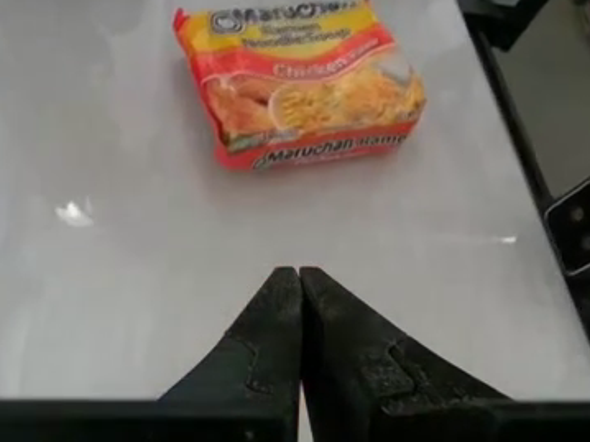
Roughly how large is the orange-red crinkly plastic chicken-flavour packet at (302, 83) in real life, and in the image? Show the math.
Real size ≈ 12.6 cm
Opposite edges: (200, 90), (418, 77)
Apparent size = √((418 - 200)² + (90 - 77)²) = 218 px
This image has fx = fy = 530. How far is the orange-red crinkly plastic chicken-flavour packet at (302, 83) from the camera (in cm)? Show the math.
Distance from the camera = focal length × real size / apparent size = 530 × 12.6 / 218 = 30.6 cm
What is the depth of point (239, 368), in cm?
6.6
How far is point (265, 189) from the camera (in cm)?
29.7
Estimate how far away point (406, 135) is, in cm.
31.2
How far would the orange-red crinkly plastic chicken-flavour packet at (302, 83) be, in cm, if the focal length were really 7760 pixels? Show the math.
Distance from the camera = focal length × real size / apparent size = 7760 × 12.6 / 218 = 448.5 cm
